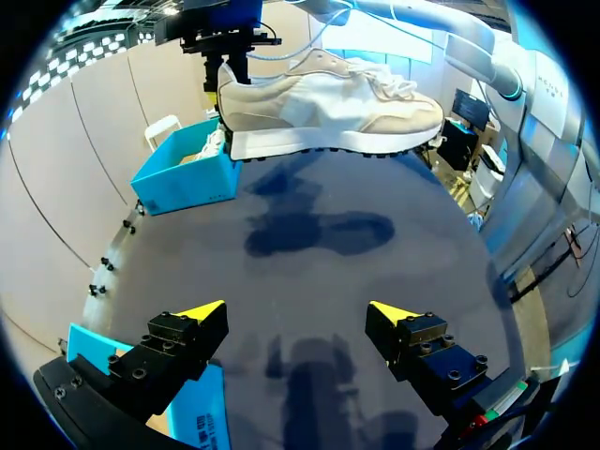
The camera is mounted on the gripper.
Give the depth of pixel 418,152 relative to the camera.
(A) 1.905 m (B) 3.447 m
A
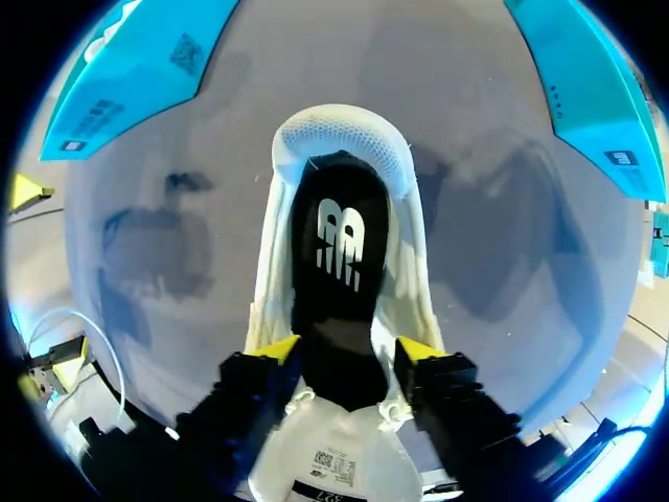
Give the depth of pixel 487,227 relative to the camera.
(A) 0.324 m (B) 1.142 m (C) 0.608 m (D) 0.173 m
D
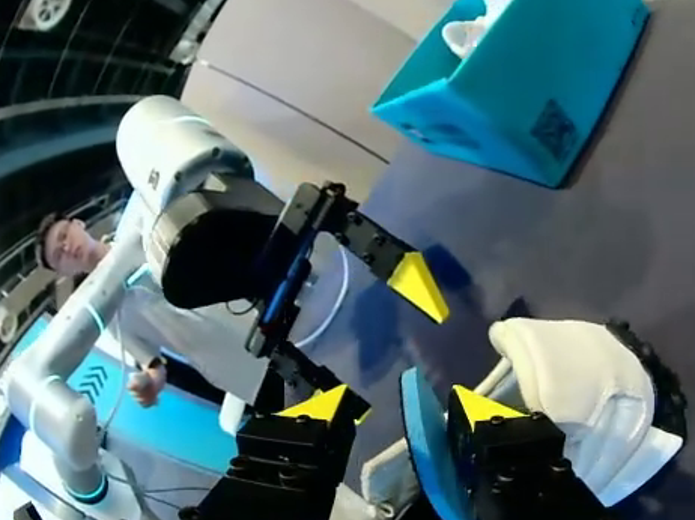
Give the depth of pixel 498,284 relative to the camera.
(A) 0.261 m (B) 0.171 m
A
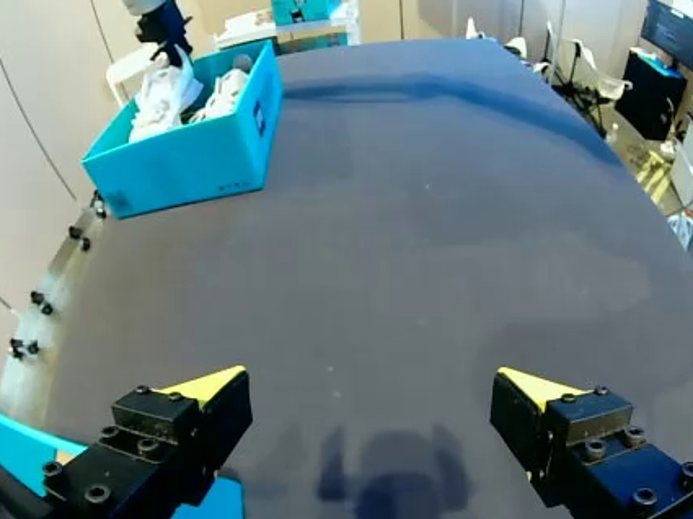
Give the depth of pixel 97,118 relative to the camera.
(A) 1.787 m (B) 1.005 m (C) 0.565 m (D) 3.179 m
A
